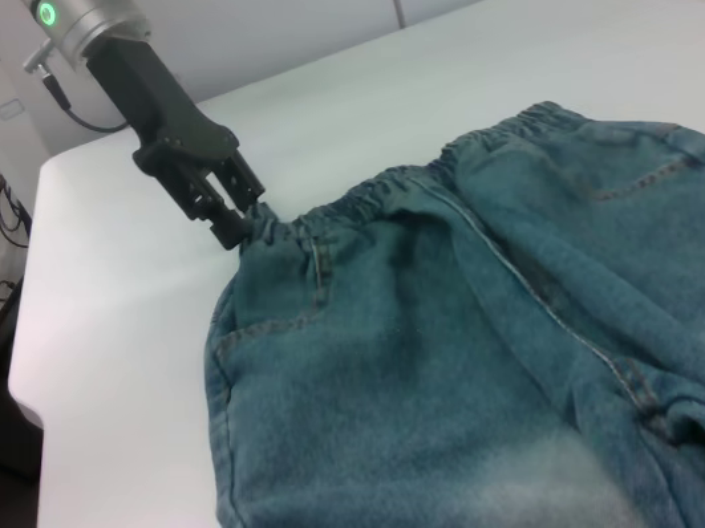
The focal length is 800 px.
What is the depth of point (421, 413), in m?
0.368
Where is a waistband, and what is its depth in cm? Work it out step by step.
Location: (371, 199)
Edges: (252, 235), (581, 117)
Apparent size = √((581 - 252)² + (235 - 117)²) = 350 px
Actual size ≈ 23.6 cm
Distance = focal length · actual size / apparent size = 800 · 23.6 / 350 = 53.9 cm
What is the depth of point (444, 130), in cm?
61.3
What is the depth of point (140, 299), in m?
0.530
